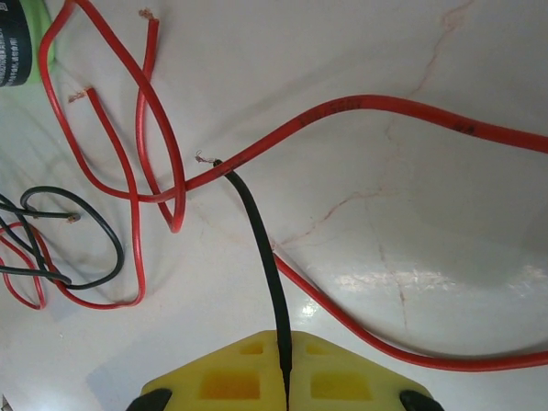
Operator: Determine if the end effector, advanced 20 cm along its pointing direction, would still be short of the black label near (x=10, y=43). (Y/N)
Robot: N
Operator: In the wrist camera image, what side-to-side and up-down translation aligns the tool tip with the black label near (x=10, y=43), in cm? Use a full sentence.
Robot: The alignment correction needed for the black label near (x=10, y=43) in the end effector's frame is 11.0 cm left and 7.1 cm up.
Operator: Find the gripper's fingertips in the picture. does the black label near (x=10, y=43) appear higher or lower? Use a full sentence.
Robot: The black label near (x=10, y=43) is higher in the picture.
